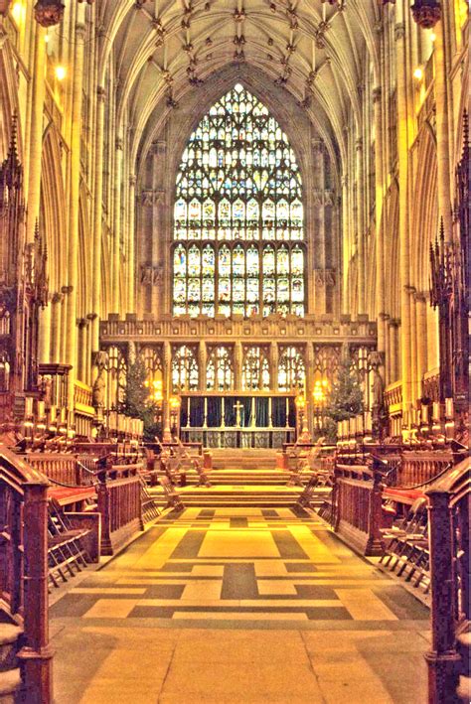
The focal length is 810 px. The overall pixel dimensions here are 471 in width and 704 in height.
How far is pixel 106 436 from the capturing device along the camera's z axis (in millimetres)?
19203

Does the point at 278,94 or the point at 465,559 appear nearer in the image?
the point at 465,559

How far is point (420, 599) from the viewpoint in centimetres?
641

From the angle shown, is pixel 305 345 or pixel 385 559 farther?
pixel 305 345

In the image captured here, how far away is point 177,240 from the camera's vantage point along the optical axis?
42812mm

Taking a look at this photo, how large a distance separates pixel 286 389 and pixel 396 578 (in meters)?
23.6

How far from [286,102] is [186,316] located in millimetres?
17629

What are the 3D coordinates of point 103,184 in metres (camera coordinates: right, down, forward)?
(-5.68, -7.25, 34.88)

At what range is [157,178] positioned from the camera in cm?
4322

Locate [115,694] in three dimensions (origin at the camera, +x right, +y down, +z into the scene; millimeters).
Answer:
(-583, 1671, 3938)

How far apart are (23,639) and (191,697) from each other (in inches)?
33.7

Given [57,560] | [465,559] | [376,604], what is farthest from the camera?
[57,560]

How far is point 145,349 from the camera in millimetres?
31188

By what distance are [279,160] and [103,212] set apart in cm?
1328

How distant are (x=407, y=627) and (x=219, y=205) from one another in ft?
129

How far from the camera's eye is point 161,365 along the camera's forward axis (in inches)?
1224

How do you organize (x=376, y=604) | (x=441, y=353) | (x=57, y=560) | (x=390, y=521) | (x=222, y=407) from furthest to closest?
(x=222, y=407) > (x=441, y=353) > (x=390, y=521) > (x=57, y=560) > (x=376, y=604)

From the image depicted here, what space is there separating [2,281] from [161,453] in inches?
385

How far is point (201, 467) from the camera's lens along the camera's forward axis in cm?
2134

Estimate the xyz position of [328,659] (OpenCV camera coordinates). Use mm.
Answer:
(530, 1759, 4613)

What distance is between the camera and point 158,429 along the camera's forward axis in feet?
99.8

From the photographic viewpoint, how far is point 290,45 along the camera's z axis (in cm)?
3966

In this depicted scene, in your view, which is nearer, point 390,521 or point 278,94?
point 390,521
